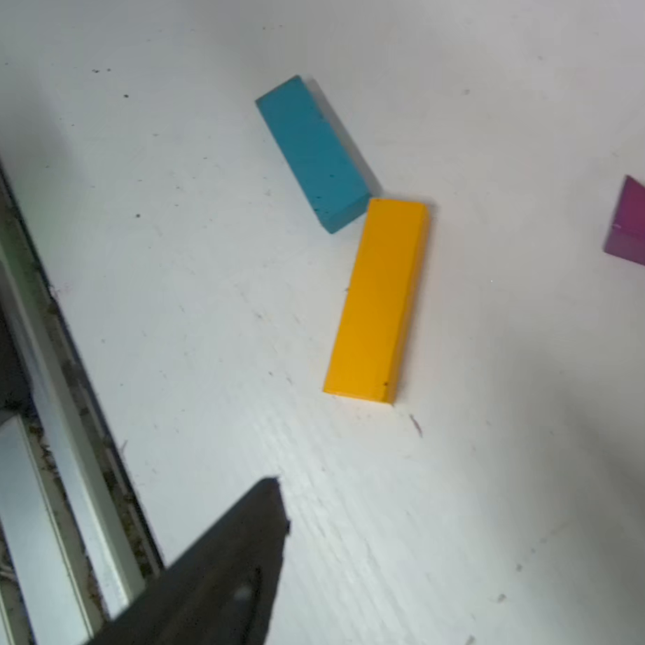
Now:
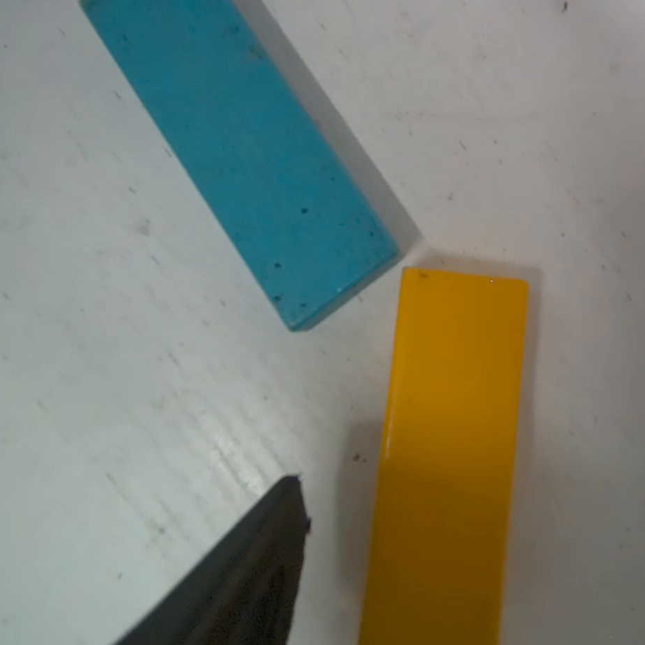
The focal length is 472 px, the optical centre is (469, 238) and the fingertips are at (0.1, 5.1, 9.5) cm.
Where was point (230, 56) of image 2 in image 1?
[310, 119]
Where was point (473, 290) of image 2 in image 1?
[397, 206]
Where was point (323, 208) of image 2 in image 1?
[340, 175]
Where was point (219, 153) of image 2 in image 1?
[301, 155]
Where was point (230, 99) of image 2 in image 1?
[307, 134]
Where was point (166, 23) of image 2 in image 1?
[286, 107]
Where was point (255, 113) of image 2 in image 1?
[316, 139]
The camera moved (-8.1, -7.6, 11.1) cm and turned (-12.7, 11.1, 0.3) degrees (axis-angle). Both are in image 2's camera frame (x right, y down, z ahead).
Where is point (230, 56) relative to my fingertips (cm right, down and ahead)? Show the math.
Same point in image 1: (310, 119)
Lens distortion: small, but non-square pixels can throw off triangulation
Depth by eye ≈ 10.8 cm
Right of the camera ≈ -5.5 cm
Down from the camera ≈ -3.9 cm
From the fingertips = (right, down, depth) − fingertips = (-5.5, -3.9, 10.8) − (0.1, 5.1, 9.5) = (-5.6, -9.0, 1.3) cm
Would the fingertips close on that exact spot? no
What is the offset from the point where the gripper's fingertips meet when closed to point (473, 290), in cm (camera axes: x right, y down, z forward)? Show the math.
Same point in image 1: (397, 206)
Lens distortion: small
With the camera's turn undone = (397, 206) rotated by (12.7, -11.1, -0.3) degrees = (293, 93)
Parallax in y = 93 − 290 = -197 px
Pixels from centre = 93 − 238 = -145 px
Depth = (focal length × move down − pixels from centre × move ahead) / parallax = (472 × (-7.6) − (-145) × 11.1) / (-197) = (-3587.2 − (-1609.5)) / (-197) = -1977.7 / (-197) = 10.0 cm
Right of the camera = (x − centre x) × depth / focal length = (473 − 469) × 10.0 / 472 = 0.1 cm
Down from the camera = (y − centre y) × depth / focal length = (290 − 238) × 10.0 / 472 = 1.1 cm
From the fingertips = (right, down, depth) − fingertips = (0.1, 1.1, 10.0) − (0.1, 5.1, 9.5) = (0.0, -4.0, 0.5) cm
Would the fingertips close on that exact spot? no
